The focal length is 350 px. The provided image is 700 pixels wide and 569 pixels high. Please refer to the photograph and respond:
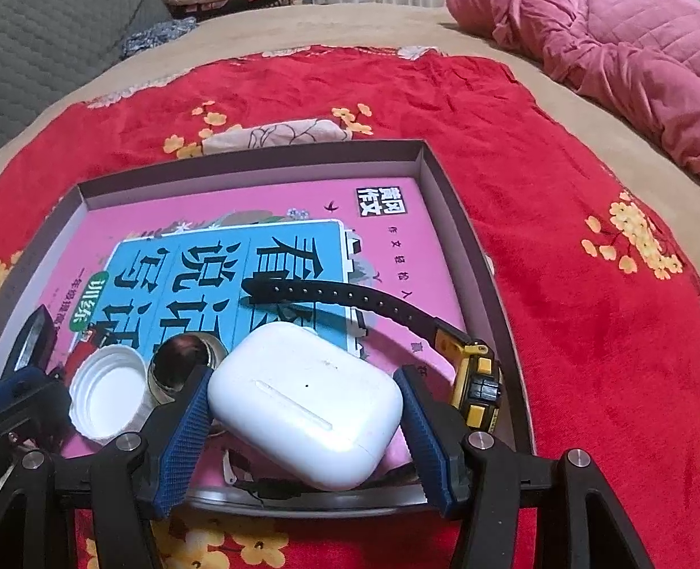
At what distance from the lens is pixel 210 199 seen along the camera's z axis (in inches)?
9.72

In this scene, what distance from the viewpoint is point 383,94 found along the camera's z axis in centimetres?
37.7

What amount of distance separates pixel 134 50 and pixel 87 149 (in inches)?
38.37

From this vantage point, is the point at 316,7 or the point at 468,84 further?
the point at 316,7

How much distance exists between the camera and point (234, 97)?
349mm

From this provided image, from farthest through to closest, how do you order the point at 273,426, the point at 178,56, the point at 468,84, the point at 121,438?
the point at 178,56 > the point at 468,84 > the point at 273,426 > the point at 121,438

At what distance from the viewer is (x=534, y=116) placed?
1.162 ft

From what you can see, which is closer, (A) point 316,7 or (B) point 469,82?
(B) point 469,82

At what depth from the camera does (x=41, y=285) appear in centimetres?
18.8

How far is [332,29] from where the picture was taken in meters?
0.73

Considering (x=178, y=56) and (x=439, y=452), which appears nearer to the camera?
(x=439, y=452)

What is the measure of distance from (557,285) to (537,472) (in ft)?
0.49

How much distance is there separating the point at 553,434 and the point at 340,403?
0.370 ft

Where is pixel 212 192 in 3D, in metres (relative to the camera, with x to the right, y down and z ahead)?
(-0.107, -0.073, 0.253)

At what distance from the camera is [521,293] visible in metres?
0.19

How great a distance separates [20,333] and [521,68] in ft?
2.69

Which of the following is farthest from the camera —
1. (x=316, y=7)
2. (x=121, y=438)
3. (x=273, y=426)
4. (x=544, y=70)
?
(x=316, y=7)

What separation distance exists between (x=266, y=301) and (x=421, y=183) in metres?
0.14

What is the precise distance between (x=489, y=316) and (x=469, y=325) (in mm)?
19

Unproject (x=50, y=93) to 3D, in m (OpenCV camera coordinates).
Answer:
(-0.813, -0.541, 0.592)

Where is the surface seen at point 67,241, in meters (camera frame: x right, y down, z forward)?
(-0.234, -0.036, 0.221)

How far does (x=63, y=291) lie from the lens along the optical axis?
0.617 feet

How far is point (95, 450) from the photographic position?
0.400 feet
